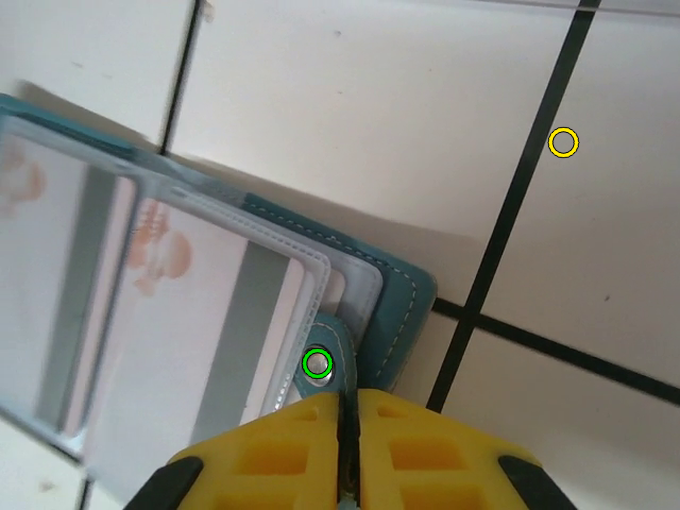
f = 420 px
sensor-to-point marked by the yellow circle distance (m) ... 0.094
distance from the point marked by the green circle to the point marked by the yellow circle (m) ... 0.076
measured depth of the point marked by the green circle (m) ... 0.102
